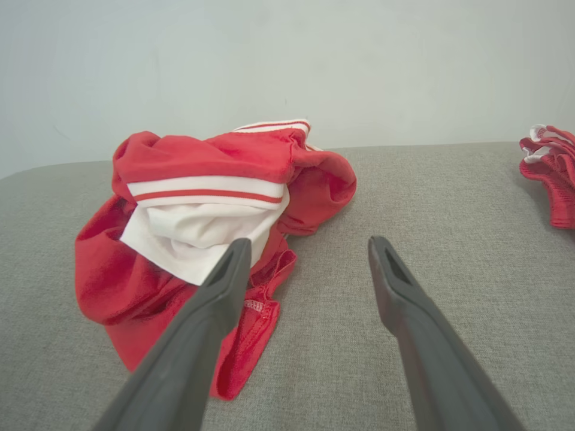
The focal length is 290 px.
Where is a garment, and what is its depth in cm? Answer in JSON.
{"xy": [245, 183], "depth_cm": 17.3}
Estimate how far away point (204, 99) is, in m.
0.574
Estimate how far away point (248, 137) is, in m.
0.202
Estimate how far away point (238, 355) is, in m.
0.183
